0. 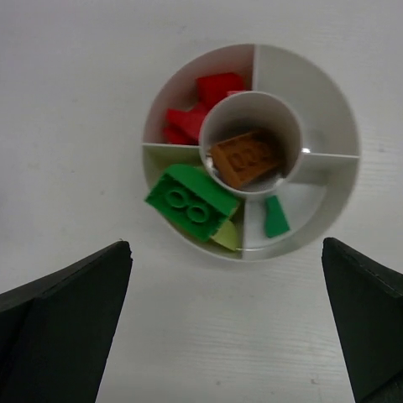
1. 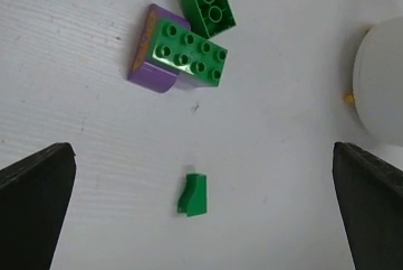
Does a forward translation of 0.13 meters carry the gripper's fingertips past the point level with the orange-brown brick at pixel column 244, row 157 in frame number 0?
yes
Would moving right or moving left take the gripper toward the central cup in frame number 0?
right
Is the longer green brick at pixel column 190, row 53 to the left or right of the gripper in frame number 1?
left
